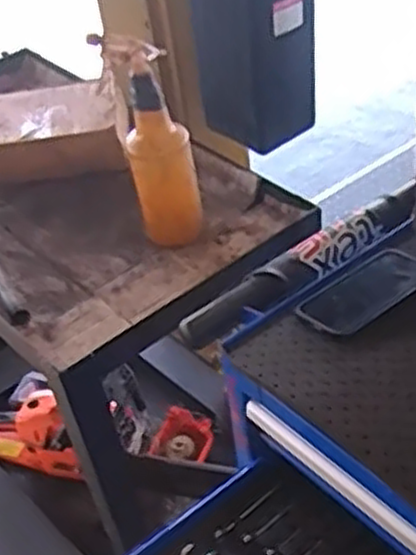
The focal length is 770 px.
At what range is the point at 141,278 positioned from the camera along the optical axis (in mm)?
1130

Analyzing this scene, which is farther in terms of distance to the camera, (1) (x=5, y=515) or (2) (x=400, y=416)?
(1) (x=5, y=515)

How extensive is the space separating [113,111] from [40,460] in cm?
85.4

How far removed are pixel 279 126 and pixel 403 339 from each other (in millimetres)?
998

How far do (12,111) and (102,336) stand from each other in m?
0.528

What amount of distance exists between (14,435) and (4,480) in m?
0.182

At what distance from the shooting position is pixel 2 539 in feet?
6.319

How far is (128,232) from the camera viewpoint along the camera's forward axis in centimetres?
127.9

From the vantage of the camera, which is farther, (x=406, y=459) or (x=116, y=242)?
(x=116, y=242)

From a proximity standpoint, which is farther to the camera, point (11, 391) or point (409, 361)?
point (11, 391)

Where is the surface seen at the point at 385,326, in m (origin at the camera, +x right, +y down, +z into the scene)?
(0.177, 0.049, 0.761)

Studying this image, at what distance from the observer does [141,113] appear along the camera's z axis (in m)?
1.073

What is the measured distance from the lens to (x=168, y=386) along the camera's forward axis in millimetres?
1992

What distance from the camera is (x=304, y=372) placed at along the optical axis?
0.716 m

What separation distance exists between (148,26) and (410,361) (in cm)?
123.4

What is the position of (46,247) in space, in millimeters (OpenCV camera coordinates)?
(-244, -40, 1231)

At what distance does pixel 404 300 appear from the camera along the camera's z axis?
786 millimetres

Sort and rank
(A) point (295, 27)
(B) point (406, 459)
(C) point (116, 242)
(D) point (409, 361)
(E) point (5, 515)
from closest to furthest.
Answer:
(B) point (406, 459)
(D) point (409, 361)
(C) point (116, 242)
(A) point (295, 27)
(E) point (5, 515)

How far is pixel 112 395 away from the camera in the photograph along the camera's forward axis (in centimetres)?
164.0

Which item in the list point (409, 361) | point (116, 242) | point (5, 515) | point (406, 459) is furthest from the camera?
point (5, 515)

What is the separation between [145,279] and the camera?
1127mm

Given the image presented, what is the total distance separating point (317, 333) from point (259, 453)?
16.7cm

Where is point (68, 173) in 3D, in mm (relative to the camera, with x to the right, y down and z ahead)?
(-226, -164, 1345)
